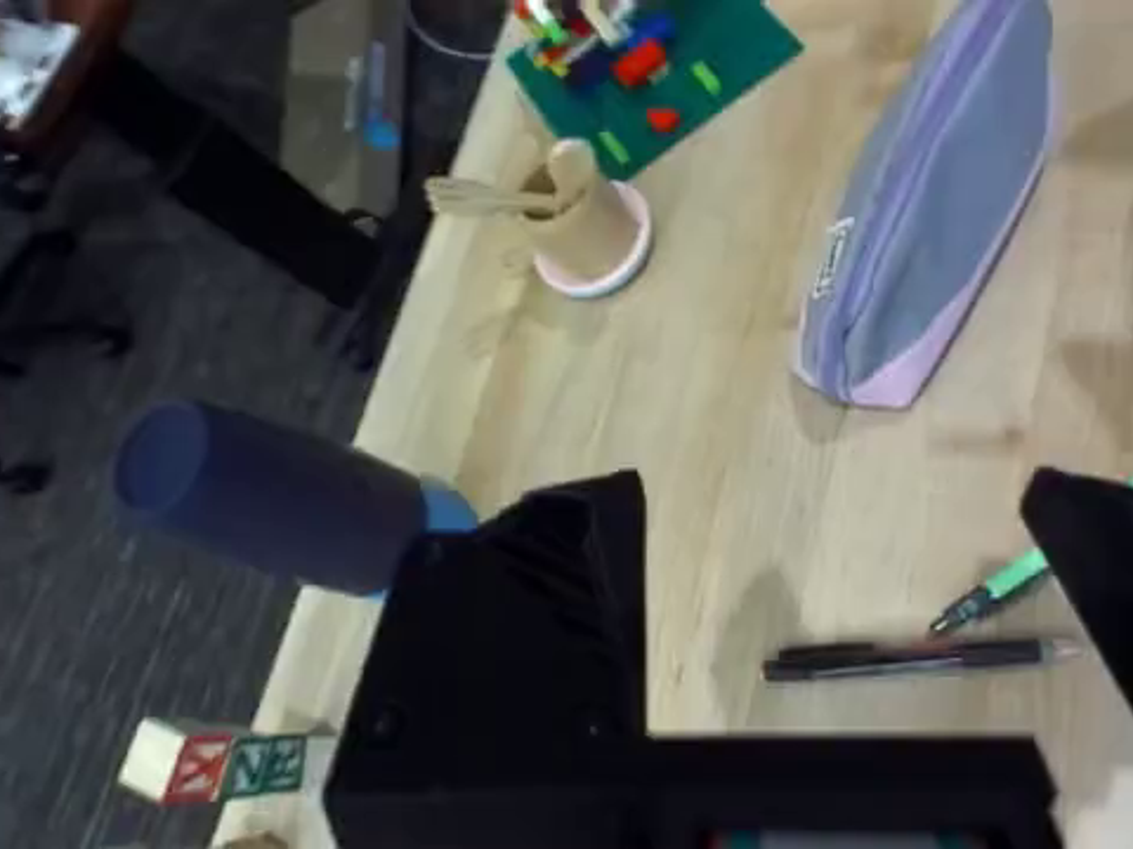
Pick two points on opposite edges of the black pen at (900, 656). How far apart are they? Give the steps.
Real size ≈ 14.3 cm
Edge pixels: (763, 665), (1076, 646)
Size in pixels = √((1076 - 763)² + (665 - 646)²) = 314 px
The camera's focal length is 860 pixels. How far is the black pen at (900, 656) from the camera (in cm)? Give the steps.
Depth = focal length · real size / size in pixels = 860 · 14.3 / 314 = 39.2 cm
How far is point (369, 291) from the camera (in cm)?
168.8
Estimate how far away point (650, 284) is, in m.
0.533
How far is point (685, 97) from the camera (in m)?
0.564
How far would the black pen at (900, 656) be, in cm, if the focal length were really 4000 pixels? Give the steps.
Depth = focal length · real size / size in pixels = 4000 · 14.3 / 314 = 182.2 cm
